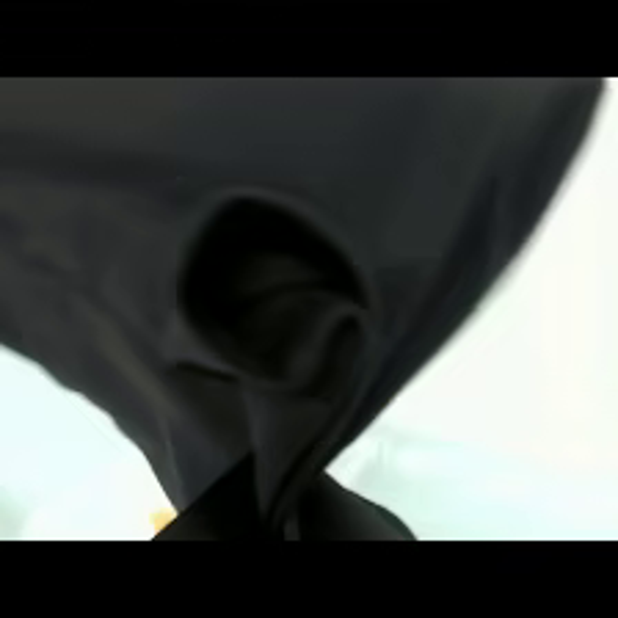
Q1. How far is the spot at pixel 484,440 located from the spot at pixel 566,318? In millimetres, please. Digits only.
A1. 68

Q2. What distance is the spot at pixel 566,318 from the camera at? In millimetres, please. Digits only.
A2. 226

Q3. Measure how much further back the spot at pixel 451,520 is relative to the spot at pixel 613,448. In millimetres, please. Digits only.
A3. 59

Q4. I need to know if the spot at pixel 506,379 is closer than 100 millimetres to the camera.
A4. No.

Q5. Depth to the spot at pixel 558,335, please. In millimetres, please. Digits only.
A5. 230

